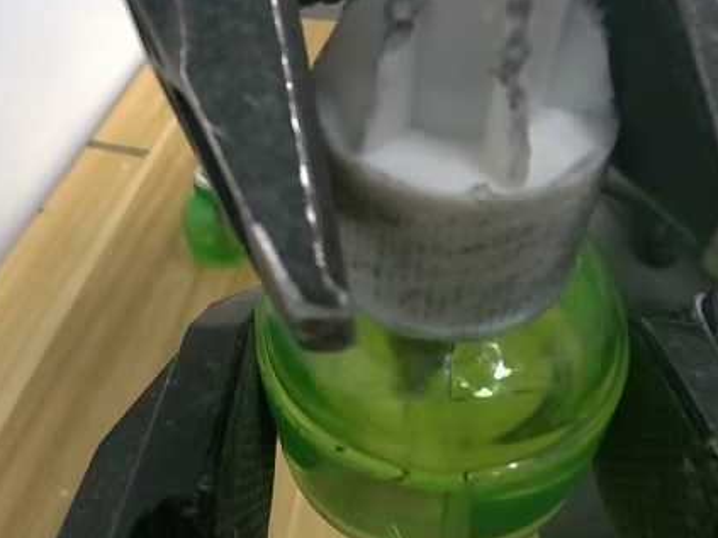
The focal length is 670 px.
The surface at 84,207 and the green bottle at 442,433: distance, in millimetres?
397 mm.
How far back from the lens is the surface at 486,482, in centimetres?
6.4 cm.
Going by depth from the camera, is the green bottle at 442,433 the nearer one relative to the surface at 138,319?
Yes.
